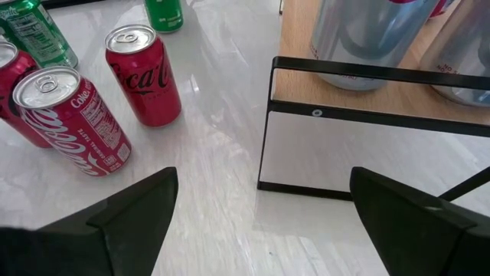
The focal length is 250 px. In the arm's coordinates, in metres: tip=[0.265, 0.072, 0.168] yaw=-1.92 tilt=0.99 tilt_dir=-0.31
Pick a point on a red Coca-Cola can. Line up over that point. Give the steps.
Red Coca-Cola can: at (136, 57)
Spot straight below the gripper: (264, 256)
Offset right in the picture ≈ -0.127 m
Offset up in the picture ≈ 0.168 m
Picture right, in the arm's axes = (cos(yaw), sin(yaw)) = (cos(-1.92), sin(-1.92)) = (-0.342, -0.940)
Picture up, in the arm's axes = (-sin(yaw), cos(yaw)) = (0.940, -0.342)
Move = offset right × picture right + offset up × picture up = -0.127 × (-0.342, -0.940) + 0.168 × (0.940, -0.342) = (0.201, 0.062) m
Goal = tip + move = (0.265, 0.072) + (0.201, 0.062) = (0.466, 0.134) m
Length of the move = √(0.201² + 0.062²) = 0.210 m
Lined up already (within 0.02 m)? 0.210 ≥ 0.02, so no
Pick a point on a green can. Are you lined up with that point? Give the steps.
Green can: at (158, 16)
Spot straight below the gripper: (264, 256)
Offset right in the picture ≈ -0.177 m
Offset up in the picture ≈ 0.392 m
Picture right, in the arm's axes = (cos(yaw), sin(yaw)) = (cos(-1.92), sin(-1.92)) = (-0.342, -0.940)
Picture up, in the arm's axes = (-sin(yaw), cos(yaw)) = (0.940, -0.342)
Move = offset right × picture right + offset up × picture up = -0.177 × (-0.342, -0.940) + 0.392 × (0.940, -0.342) = (0.429, 0.032) m
Goal = tip + move = (0.265, 0.072) + (0.429, 0.032) = (0.694, 0.104) m
Length of the move = √(0.429² + 0.032²) = 0.430 m
Lined up (within 0.02 m)? 0.430 ≥ 0.02, so no
